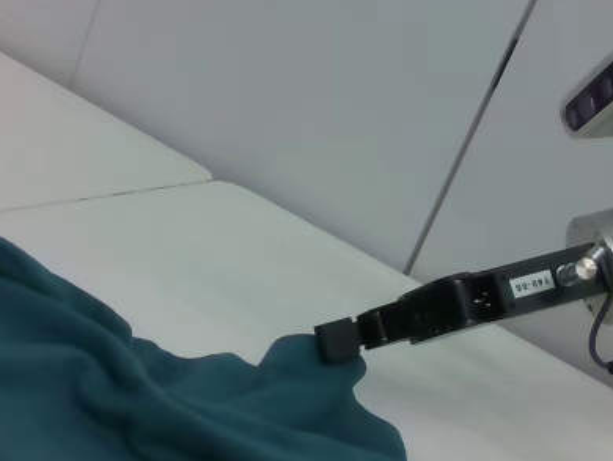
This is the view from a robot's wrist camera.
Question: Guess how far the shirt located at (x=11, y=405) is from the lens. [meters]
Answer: about 0.40 meters

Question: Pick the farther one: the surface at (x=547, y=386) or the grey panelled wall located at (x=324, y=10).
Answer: the grey panelled wall located at (x=324, y=10)

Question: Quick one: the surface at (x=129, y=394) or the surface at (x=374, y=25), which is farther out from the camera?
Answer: the surface at (x=374, y=25)

